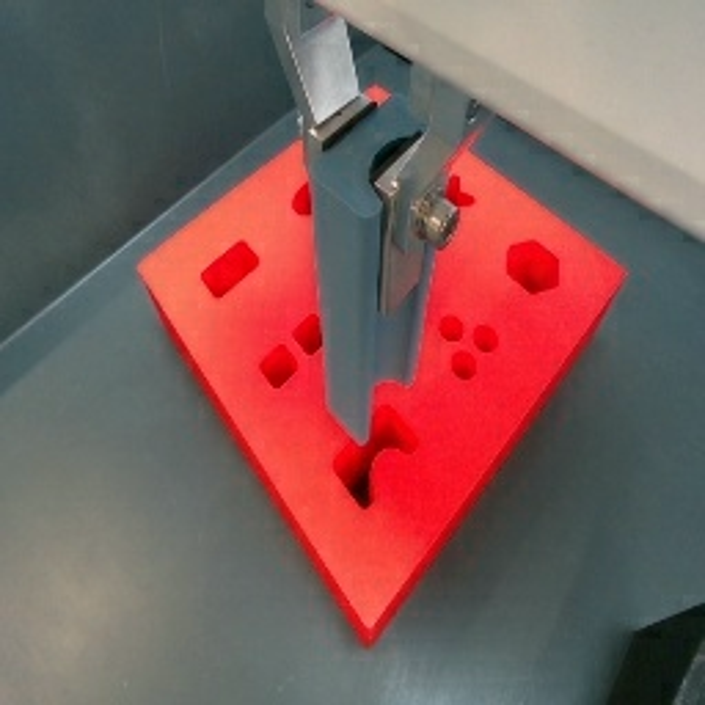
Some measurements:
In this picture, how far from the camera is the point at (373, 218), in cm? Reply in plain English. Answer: Roughly 11.4 cm.
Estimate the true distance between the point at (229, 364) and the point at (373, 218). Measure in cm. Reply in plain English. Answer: Roughly 15.7 cm in a straight line.
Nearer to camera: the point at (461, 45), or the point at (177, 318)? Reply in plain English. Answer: The point at (461, 45) is nearer the lens.
